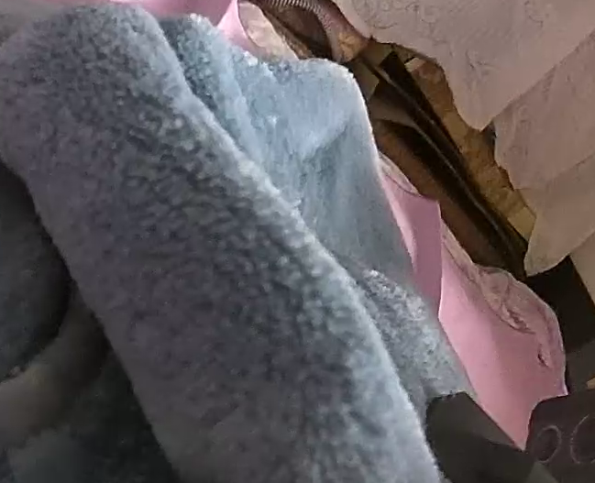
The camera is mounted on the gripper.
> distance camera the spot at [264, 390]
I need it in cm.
6.5 cm
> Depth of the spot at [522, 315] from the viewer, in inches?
29.4 in
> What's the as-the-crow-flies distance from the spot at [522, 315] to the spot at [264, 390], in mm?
758 mm
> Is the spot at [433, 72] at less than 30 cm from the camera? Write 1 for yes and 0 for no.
0
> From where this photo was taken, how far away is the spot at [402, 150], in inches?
25.4 in
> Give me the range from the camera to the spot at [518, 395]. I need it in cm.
52.1 cm
